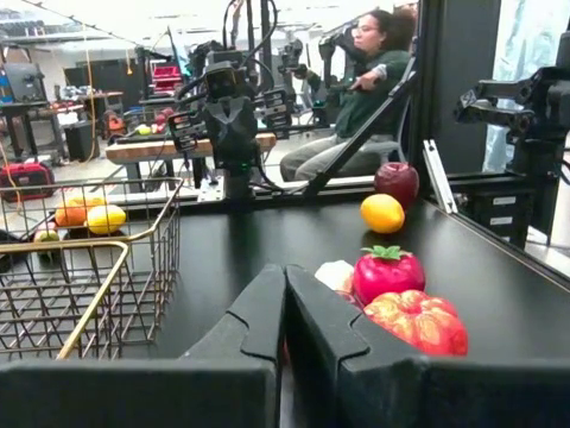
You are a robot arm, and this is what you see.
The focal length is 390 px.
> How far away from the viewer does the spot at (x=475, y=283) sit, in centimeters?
46.3 cm
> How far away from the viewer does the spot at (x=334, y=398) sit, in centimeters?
6.4 cm
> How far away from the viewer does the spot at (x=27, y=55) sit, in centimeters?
445.9 cm
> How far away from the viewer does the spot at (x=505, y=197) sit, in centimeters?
81.2 cm
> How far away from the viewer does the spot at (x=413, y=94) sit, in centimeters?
74.9 cm
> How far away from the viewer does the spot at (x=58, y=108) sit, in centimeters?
453.2 cm
